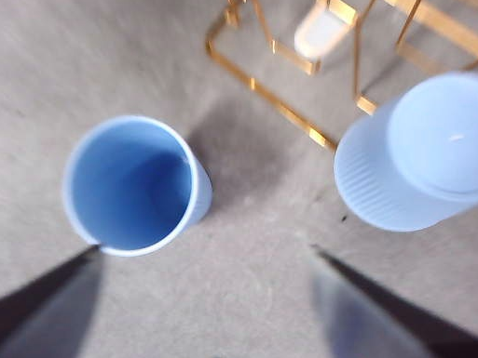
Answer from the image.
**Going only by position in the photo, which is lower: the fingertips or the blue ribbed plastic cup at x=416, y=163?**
The fingertips.

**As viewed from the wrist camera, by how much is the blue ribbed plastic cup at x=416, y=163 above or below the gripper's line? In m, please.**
Up: 0.01 m.

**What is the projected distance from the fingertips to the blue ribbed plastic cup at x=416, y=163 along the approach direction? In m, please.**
0.07 m.

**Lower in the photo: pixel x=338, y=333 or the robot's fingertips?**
Pixel x=338, y=333.

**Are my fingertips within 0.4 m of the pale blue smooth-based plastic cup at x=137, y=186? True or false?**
True.

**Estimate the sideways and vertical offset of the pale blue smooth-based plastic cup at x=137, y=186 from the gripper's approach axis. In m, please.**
Left: 0.06 m, then down: 0.06 m.

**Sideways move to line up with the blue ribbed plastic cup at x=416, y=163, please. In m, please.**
Right: 0.09 m.

